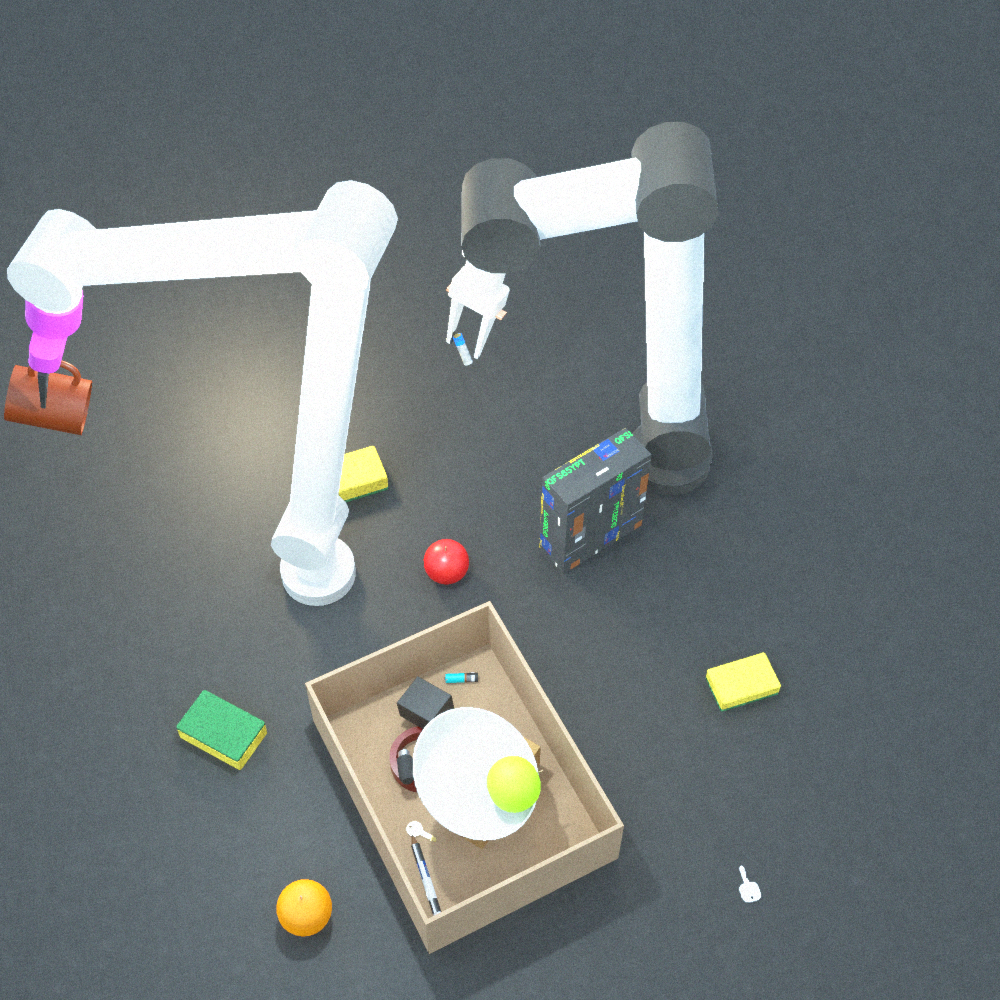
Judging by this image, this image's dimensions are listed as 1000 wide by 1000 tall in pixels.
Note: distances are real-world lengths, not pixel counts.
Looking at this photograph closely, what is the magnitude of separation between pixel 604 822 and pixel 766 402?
33.83 inches

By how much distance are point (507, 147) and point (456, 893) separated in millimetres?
1518

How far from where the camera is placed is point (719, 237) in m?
2.869

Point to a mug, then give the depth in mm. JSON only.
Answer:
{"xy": [58, 402], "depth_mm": 2229}

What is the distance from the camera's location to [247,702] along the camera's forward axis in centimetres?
231.8

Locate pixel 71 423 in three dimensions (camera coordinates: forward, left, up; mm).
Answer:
(2243, 630, 112)

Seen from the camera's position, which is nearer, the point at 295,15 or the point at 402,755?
the point at 402,755

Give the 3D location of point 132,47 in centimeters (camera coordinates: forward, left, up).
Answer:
(317.4, 76.5, 94.1)

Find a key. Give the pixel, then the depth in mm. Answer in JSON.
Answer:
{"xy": [748, 889], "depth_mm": 2149}

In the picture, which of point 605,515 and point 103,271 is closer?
point 103,271

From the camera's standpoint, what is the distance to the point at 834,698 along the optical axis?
2.323 metres

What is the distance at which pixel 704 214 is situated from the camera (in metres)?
2.015

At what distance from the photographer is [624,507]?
7.916 ft

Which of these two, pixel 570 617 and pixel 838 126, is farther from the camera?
pixel 838 126

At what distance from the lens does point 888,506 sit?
2.524 metres

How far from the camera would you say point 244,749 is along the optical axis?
88.01 inches

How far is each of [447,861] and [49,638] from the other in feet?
2.381

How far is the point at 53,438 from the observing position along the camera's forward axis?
2.600 metres

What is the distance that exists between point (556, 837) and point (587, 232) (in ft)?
3.953
